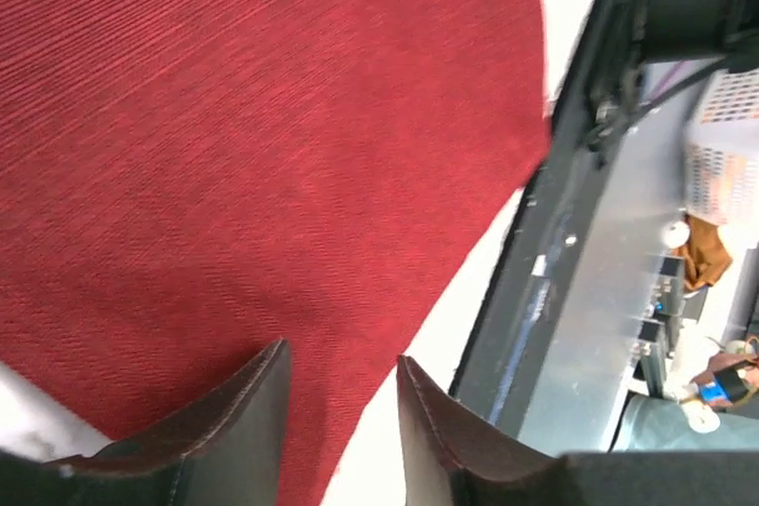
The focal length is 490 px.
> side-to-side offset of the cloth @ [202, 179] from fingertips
Left 36mm
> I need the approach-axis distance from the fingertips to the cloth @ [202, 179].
28mm
